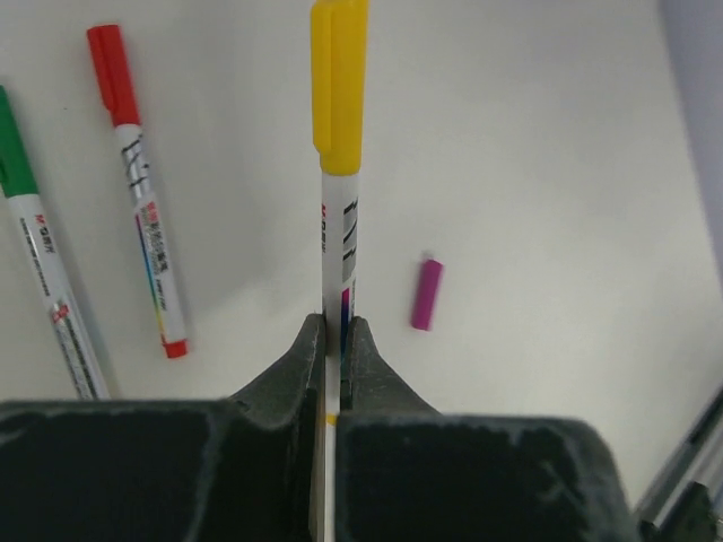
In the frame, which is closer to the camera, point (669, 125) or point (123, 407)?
point (123, 407)

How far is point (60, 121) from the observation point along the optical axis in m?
0.175

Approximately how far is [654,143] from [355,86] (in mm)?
423

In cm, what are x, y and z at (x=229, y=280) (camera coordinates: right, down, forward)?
(-6.2, 0.3, 21.0)

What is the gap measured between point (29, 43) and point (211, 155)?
3.03 inches

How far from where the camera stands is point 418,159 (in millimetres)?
267

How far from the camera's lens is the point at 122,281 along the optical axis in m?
0.187

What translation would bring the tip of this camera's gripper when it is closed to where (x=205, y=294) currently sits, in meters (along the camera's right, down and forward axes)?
(-0.073, -0.009, 0.055)

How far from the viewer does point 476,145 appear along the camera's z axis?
0.292 meters

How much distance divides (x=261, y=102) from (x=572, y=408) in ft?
1.035

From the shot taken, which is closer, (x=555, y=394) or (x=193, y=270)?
(x=193, y=270)

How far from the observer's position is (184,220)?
0.653 feet

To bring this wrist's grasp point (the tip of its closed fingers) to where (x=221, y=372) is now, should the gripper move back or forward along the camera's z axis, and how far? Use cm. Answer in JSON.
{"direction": "forward", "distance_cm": 5.9}

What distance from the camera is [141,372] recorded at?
0.625 feet

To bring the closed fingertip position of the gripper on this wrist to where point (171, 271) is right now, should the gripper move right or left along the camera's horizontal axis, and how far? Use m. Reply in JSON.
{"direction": "left", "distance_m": 0.084}

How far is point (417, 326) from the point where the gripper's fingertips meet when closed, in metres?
0.117

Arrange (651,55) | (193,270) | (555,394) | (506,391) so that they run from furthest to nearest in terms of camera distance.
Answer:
(651,55)
(555,394)
(506,391)
(193,270)

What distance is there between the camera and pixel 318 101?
10.3 cm

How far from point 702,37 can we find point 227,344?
522 mm

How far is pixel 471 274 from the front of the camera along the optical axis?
0.290 meters

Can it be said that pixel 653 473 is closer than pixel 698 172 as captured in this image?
Yes

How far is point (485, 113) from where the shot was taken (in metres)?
0.296

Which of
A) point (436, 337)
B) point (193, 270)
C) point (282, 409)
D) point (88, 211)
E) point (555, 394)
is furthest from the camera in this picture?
point (555, 394)

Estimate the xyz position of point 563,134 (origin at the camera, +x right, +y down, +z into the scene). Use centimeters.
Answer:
(15.7, -10.8, 34.0)

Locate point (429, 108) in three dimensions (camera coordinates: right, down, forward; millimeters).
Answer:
(43, -102, 272)

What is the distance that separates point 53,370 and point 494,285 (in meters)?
0.250

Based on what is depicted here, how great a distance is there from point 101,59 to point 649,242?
0.440 meters
